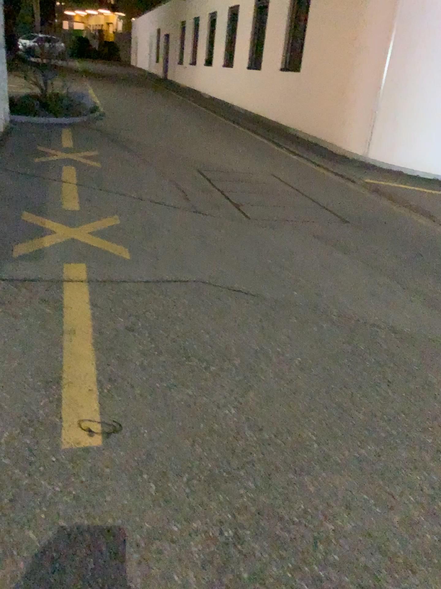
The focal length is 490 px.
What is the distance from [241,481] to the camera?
6.00 feet

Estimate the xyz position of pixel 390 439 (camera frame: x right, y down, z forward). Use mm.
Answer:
(757, 670, 2168)

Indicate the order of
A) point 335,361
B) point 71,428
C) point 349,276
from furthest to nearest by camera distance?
point 349,276 > point 335,361 > point 71,428

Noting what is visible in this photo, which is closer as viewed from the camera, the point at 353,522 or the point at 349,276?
the point at 353,522

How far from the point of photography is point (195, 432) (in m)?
2.04

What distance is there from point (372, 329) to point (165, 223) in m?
2.12

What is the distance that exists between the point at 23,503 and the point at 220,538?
0.66 metres

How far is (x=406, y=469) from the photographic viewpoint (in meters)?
2.01

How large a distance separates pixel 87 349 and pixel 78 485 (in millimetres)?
871

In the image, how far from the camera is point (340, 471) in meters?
1.94

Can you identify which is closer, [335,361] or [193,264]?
[335,361]

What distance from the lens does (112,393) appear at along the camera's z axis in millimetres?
2195

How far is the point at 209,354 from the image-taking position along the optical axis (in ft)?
8.54

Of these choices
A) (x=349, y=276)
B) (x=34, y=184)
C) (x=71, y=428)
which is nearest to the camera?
(x=71, y=428)

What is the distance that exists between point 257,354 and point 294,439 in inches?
26.1

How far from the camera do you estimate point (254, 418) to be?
2.17 metres

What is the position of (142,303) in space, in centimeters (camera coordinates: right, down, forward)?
(-48, 10, 301)

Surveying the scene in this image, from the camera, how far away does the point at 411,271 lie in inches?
167

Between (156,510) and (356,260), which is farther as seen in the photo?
(356,260)

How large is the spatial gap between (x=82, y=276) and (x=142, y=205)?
5.76ft

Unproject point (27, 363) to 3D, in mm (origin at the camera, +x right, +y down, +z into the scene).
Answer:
(-904, 355, 2301)

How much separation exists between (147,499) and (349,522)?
2.35ft

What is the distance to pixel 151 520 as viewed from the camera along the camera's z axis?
63.9 inches
